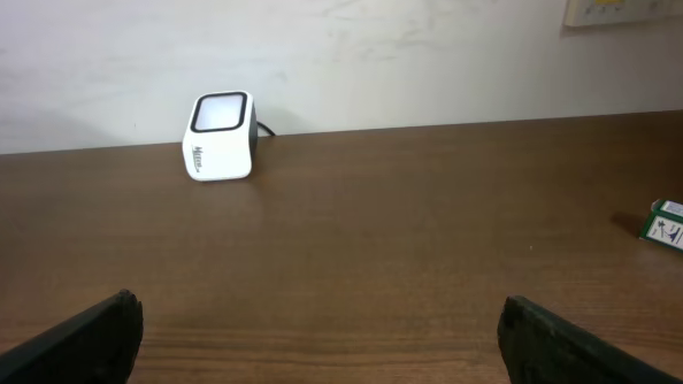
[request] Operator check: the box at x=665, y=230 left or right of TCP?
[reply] right
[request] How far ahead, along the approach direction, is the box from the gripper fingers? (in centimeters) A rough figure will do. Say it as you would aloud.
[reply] twenty-one centimetres
